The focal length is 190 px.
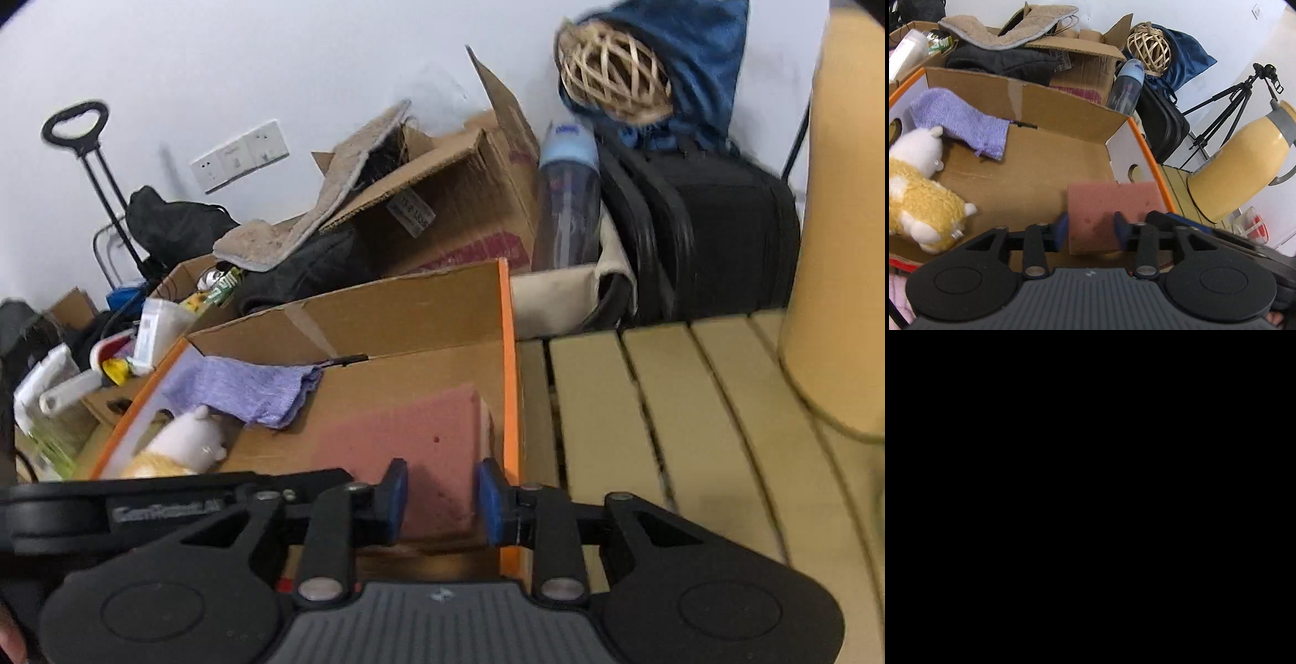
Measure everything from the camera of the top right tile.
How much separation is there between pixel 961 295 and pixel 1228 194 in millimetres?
408

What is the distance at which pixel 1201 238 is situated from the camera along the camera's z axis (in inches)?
3.16

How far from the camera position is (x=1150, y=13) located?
0.547 meters

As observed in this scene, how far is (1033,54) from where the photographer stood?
23.9cm

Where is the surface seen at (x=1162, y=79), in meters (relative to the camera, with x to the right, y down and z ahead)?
(0.267, -0.339, 0.624)

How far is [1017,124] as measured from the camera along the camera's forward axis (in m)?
0.260

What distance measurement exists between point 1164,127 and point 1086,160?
184 millimetres

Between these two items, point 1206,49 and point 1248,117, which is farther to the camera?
point 1248,117

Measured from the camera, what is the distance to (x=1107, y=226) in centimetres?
16.0

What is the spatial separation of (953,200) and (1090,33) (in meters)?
0.637

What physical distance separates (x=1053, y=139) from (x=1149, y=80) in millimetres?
519

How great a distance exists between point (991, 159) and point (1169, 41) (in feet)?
2.299

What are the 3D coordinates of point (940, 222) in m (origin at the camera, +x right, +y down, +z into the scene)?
(-0.105, 0.037, 0.097)

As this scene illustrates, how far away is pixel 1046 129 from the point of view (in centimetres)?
27.6

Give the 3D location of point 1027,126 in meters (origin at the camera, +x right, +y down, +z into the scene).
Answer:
(-0.094, -0.064, 0.263)

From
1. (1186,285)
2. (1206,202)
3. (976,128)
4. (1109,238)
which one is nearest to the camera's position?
(1186,285)

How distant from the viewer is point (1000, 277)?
0.169 ft

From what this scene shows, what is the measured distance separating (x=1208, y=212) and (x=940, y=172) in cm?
45.6

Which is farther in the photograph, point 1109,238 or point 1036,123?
point 1036,123

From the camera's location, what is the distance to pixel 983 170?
0.619 ft

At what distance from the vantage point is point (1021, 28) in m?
0.283

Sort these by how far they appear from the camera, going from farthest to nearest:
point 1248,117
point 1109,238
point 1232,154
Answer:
point 1248,117
point 1232,154
point 1109,238
